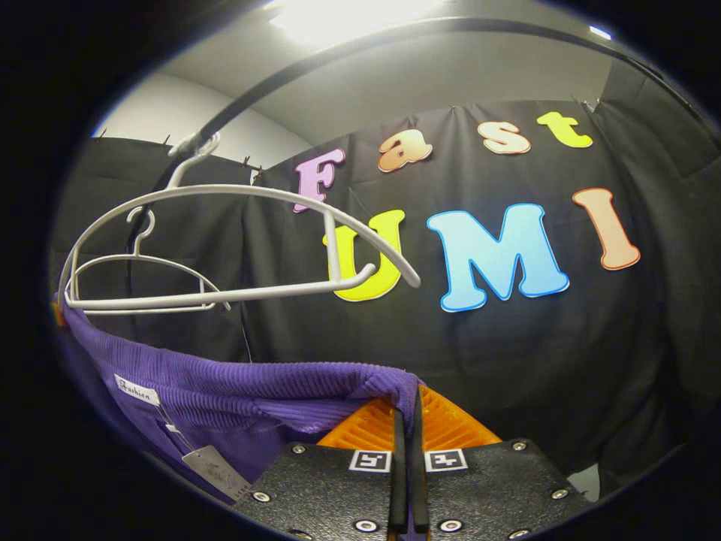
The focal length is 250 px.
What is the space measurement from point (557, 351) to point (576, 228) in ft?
1.259

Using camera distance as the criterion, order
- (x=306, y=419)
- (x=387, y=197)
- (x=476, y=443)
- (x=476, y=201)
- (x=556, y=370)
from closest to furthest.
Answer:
(x=476, y=443)
(x=306, y=419)
(x=556, y=370)
(x=476, y=201)
(x=387, y=197)

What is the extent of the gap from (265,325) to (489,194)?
94.5cm

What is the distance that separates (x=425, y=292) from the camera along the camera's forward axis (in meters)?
0.624

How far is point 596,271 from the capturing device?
0.400m

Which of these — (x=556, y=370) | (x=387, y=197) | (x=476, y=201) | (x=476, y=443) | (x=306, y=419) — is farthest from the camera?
(x=387, y=197)

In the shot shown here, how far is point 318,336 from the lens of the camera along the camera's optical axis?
2.444 ft

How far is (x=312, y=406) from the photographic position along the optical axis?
4.92 inches

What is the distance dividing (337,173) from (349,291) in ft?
1.996

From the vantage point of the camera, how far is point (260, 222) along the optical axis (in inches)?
43.98

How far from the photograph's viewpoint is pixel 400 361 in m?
0.599

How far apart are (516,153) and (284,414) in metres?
0.928

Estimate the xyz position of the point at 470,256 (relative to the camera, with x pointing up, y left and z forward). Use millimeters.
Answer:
(43, -288, 590)

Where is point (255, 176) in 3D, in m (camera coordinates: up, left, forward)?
(0.636, 0.669, 1.287)

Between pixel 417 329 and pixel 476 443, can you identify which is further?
pixel 417 329

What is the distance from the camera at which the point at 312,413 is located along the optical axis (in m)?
0.121

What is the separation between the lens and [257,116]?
1835 millimetres

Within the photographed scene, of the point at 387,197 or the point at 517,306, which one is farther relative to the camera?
the point at 387,197

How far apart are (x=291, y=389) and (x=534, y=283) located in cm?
59.5

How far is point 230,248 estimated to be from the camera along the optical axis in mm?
1090

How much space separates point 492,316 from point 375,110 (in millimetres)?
2451

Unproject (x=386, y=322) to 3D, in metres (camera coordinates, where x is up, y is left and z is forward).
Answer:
(-0.164, -0.069, 0.651)

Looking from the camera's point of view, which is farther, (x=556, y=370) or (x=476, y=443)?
(x=556, y=370)
